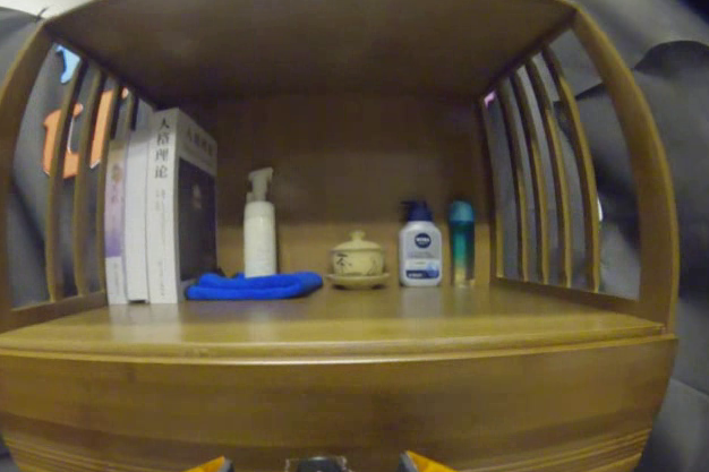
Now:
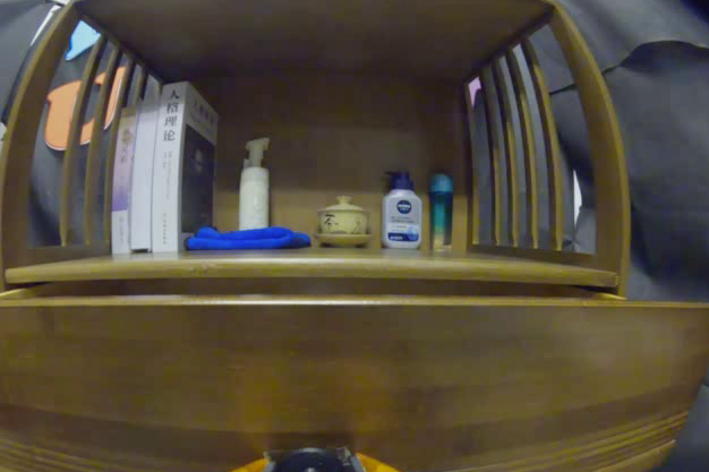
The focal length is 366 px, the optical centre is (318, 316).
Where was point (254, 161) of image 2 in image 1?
[258, 194]
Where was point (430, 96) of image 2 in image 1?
[445, 114]
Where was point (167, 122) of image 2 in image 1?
[157, 156]
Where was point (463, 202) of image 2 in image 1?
[486, 230]
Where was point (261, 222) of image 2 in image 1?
[268, 263]
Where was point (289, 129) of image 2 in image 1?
[294, 156]
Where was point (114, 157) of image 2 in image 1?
[104, 197]
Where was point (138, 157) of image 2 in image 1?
[130, 197]
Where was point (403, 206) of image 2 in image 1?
[422, 240]
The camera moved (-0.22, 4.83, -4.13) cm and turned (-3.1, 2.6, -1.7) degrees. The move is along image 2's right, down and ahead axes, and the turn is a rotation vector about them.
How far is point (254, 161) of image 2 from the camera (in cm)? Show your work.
Match in image 1: (258, 194)
Lens distortion: too large to triangulate
Depth ≈ 51.4 cm
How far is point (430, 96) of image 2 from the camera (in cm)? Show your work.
Match in image 1: (445, 114)
Lens distortion: too large to triangulate
Depth ≈ 51.1 cm
